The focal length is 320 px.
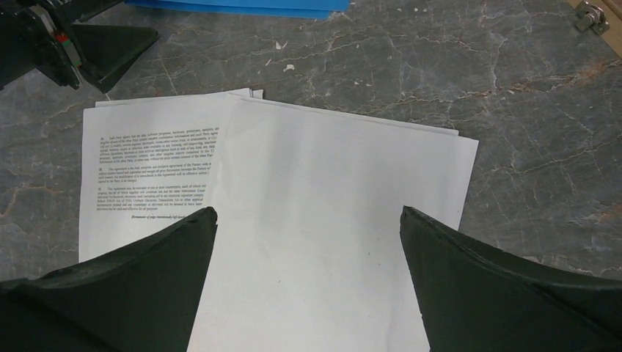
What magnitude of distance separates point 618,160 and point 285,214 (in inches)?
9.79

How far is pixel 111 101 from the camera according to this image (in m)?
0.352

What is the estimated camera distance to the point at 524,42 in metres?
0.241

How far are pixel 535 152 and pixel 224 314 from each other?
29.2 centimetres

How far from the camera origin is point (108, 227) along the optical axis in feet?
1.106

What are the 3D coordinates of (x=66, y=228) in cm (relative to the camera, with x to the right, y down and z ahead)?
(-27.6, 5.8, 35.7)

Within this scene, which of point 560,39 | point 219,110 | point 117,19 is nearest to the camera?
point 560,39

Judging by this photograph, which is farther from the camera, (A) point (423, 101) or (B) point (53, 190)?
(B) point (53, 190)

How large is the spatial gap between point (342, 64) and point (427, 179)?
123 millimetres

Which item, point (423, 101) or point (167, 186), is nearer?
point (423, 101)

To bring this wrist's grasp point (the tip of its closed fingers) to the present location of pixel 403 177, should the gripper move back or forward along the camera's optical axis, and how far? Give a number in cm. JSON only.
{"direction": "forward", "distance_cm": 10.7}

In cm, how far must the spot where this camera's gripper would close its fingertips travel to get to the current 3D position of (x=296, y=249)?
13.6

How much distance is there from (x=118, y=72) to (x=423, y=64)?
282 millimetres

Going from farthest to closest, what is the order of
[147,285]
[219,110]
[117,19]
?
[117,19] > [219,110] > [147,285]

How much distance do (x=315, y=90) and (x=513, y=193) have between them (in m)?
0.179

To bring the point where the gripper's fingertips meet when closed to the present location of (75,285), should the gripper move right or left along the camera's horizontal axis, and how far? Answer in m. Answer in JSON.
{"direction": "left", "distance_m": 0.045}

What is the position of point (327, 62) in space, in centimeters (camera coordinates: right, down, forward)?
(1.6, -10.3, 28.4)

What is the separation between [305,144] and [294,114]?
0.098ft

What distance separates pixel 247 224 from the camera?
0.292 m

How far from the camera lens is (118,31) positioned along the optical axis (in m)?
0.306

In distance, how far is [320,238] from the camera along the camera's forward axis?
0.272 metres

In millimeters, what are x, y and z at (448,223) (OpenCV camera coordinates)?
(108, 36, 245)

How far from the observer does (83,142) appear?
356 mm

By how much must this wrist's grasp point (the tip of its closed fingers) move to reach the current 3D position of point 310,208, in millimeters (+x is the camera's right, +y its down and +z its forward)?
(2, 10, 127)

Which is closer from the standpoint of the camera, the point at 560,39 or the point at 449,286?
the point at 449,286

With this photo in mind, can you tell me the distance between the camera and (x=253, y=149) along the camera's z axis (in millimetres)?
293

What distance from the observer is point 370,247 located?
260 millimetres
